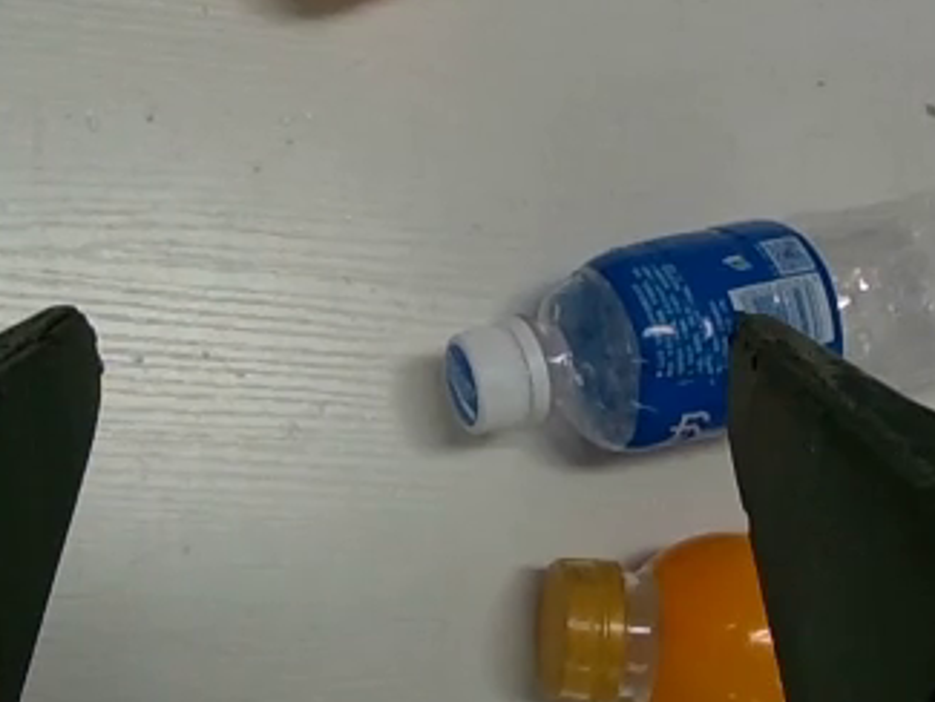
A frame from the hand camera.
sideways move to the orange bottle @ <671, 637>	7 centimetres to the right
the orange bottle @ <671, 637> depth from viewpoint	31 centimetres
